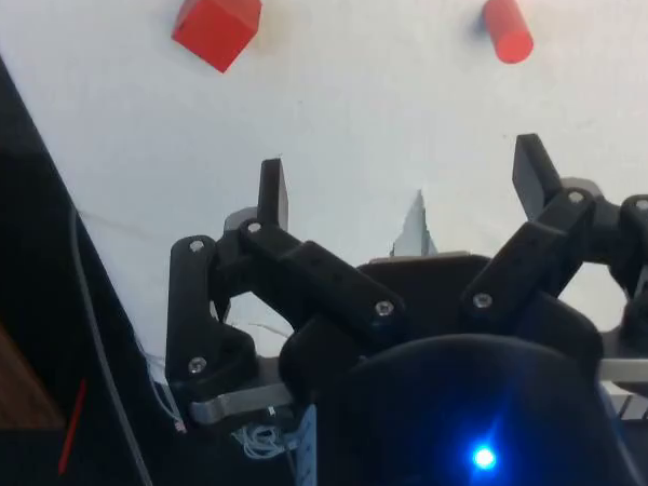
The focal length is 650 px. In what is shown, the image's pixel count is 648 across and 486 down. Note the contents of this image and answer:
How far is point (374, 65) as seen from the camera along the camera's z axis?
0.590 metres

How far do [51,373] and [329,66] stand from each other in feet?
2.965

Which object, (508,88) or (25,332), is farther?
(25,332)

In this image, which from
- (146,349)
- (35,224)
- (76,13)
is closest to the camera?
(76,13)

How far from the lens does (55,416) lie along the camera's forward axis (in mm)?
1170

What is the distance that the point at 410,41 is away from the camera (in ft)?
1.881

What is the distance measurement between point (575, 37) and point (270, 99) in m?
0.272

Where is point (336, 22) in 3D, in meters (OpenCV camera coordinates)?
(0.010, -0.187, 0.562)

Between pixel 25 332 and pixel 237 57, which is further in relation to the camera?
pixel 25 332

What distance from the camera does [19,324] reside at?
4.206 ft

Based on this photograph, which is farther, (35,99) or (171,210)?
(171,210)

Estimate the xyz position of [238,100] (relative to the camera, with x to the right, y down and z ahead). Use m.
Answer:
(-0.081, -0.133, 0.619)

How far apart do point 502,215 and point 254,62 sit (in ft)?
1.041

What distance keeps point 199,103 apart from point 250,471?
701 millimetres

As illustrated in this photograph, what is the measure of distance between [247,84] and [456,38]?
0.190 meters

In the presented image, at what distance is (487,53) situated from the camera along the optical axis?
58.1 centimetres

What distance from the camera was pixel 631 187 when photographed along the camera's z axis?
691 millimetres

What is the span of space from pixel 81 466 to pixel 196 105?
761 millimetres

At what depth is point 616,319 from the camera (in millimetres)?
850

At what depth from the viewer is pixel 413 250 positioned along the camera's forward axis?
2.468 ft

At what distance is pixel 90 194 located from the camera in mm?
709

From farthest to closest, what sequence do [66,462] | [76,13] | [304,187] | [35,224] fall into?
[35,224]
[66,462]
[304,187]
[76,13]

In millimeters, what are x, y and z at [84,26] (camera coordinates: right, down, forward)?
(-205, -185, 568)
